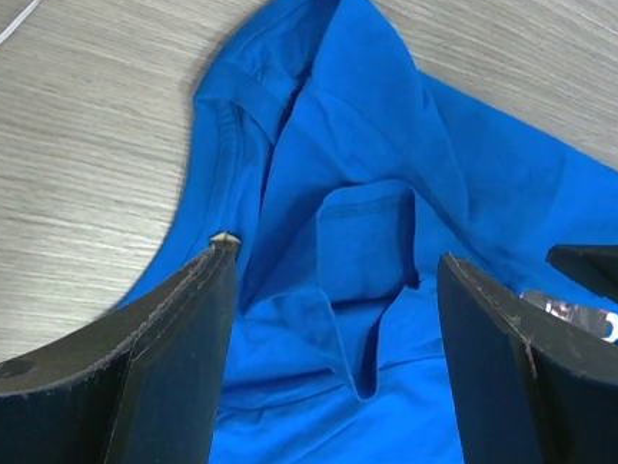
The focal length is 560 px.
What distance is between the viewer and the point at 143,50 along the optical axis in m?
0.270

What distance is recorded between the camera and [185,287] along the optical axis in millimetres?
111

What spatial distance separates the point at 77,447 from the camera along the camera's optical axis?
6.3 centimetres

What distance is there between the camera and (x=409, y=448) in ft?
1.270

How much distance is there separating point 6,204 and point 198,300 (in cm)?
19.9

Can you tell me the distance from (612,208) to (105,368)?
1.375 feet

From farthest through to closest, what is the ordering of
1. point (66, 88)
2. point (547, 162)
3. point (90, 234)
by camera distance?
point (547, 162)
point (90, 234)
point (66, 88)

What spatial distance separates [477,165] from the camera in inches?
13.72

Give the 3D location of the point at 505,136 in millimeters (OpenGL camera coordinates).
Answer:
(127, 61, -352)

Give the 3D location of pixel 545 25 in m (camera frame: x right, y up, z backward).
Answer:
(0.157, 0.137, -0.352)

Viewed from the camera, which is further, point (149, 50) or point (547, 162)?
point (547, 162)

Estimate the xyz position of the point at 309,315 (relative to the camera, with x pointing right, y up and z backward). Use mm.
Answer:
(1, -45, -312)

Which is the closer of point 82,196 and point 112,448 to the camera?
point 112,448

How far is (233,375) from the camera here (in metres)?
0.321

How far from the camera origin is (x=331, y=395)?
344 mm

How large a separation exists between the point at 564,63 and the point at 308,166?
20.2cm

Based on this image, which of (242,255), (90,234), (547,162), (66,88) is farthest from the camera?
(547,162)

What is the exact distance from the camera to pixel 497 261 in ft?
1.214

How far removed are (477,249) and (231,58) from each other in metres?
0.196

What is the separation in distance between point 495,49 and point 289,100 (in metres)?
0.147

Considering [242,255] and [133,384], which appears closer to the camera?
[133,384]

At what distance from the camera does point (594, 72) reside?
378 millimetres

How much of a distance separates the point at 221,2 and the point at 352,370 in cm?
21.5
